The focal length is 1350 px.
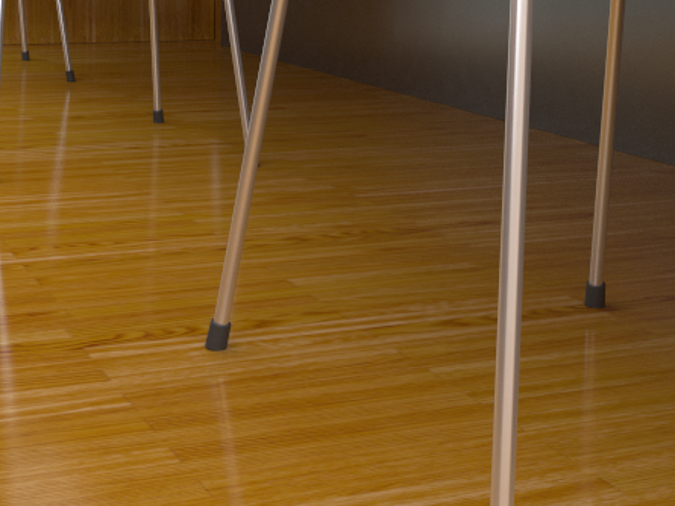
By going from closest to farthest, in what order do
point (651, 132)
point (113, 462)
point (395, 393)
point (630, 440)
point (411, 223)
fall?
point (113, 462) < point (630, 440) < point (395, 393) < point (411, 223) < point (651, 132)

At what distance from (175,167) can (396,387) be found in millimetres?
873

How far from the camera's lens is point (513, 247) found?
707 mm

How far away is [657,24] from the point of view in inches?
75.8

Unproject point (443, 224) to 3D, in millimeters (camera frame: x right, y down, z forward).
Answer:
(118, -32, 1525)

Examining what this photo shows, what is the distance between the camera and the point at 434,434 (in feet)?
3.03

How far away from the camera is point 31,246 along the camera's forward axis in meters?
1.37

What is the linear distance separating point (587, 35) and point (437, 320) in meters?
1.02

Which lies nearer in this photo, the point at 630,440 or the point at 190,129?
the point at 630,440

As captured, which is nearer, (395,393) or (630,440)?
(630,440)

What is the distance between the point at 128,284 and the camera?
125 centimetres

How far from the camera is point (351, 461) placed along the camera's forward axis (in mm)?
872

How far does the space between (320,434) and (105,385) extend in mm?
175

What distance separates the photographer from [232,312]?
117 cm

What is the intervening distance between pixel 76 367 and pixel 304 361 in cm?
18

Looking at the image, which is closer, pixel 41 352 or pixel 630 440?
pixel 630 440

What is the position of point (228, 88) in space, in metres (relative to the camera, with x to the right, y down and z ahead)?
(-0.21, -0.32, 2.63)

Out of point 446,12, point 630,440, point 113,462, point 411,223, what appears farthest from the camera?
point 446,12

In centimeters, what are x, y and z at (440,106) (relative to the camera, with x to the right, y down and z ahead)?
(19, -27, 245)

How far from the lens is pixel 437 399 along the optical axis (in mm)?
987

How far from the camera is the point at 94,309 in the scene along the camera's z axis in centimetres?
117

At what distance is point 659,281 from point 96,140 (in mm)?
977

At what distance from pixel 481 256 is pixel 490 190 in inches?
13.6
